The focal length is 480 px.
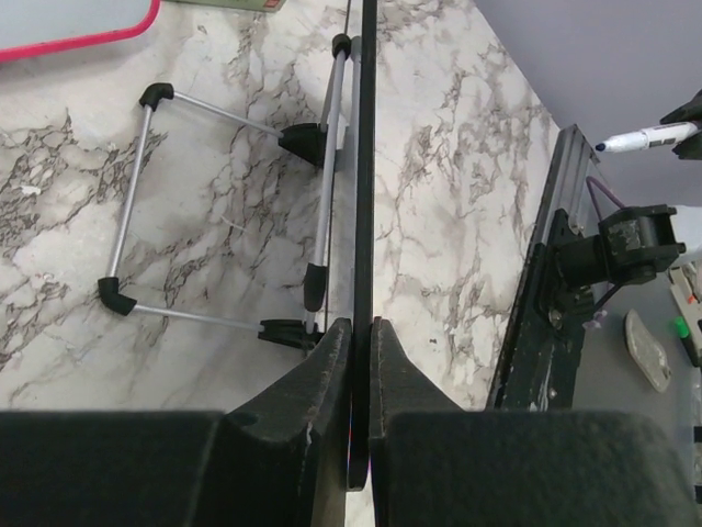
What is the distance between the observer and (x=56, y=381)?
26.0cm

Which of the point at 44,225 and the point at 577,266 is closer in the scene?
the point at 44,225

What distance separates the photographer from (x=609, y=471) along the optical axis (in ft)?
0.100

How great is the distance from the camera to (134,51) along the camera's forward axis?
0.339 m

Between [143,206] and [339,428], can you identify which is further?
[143,206]

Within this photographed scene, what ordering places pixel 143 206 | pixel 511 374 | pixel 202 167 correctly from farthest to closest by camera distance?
pixel 511 374 → pixel 202 167 → pixel 143 206

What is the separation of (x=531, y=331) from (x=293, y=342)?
1.103 ft

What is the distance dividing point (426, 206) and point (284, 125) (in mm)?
172

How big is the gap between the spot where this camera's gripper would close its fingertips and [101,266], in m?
0.206

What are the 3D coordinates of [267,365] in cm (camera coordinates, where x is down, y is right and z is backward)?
(7.1, -5.8, -33.6)

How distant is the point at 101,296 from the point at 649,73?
0.803m

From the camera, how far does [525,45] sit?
75.1 cm

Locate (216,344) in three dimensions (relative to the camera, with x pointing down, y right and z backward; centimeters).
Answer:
(5.3, -8.7, -31.8)

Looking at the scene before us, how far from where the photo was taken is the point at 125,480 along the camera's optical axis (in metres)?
0.032

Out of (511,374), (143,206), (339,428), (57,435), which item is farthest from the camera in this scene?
(511,374)

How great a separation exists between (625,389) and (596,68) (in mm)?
503

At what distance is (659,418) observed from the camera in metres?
0.726

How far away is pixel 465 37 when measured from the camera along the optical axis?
0.651m

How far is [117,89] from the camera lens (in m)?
0.324

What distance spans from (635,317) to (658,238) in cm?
26.8

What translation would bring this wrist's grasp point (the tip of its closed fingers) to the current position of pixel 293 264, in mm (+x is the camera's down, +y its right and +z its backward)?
(-20, -48, -224)

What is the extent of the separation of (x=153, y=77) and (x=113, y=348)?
0.620ft

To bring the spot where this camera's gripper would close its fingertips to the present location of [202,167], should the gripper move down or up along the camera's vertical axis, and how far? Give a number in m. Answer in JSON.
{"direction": "up", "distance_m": 0.089}

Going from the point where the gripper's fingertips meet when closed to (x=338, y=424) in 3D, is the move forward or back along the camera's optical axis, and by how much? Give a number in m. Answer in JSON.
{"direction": "back", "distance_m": 0.057}

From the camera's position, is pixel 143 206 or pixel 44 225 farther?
pixel 143 206

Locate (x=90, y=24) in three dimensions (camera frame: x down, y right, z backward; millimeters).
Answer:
(-137, -149, -284)

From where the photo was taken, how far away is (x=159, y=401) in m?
0.288
